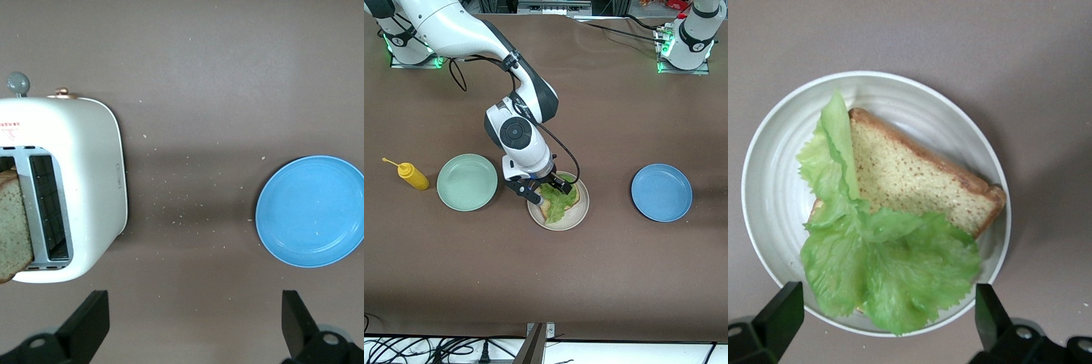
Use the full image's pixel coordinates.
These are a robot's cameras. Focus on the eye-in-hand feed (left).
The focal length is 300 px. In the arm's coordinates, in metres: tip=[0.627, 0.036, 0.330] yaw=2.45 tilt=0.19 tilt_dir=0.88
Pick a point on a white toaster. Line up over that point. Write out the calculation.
White toaster: pixel (83, 174)
Going straight down, the gripper lands at: (207, 166)
Gap right in the image ≈ -0.137 m
Gap up in the image ≈ 0.028 m (measured parallel to the ground, though from here the point appears below the landing spot)
Image right, in the arm's axes = (cos(yaw), sin(yaw)) = (cos(2.45), sin(2.45)) = (-0.770, 0.638)
Image up, in the arm's axes = (-sin(yaw), cos(yaw)) = (-0.638, -0.770)
Move = gap right × image right + gap up × image up = -0.137 × (-0.770, 0.638) + 0.028 × (-0.638, -0.770) = (0.088, -0.109) m
Goal = tip + move = (0.627, 0.036) + (0.088, -0.109) = (0.715, -0.073) m
Length of the move = √(0.088² + (-0.109)²) = 0.140 m
Already lined up (within 0.02 m)? 0.140 ≥ 0.02, so no
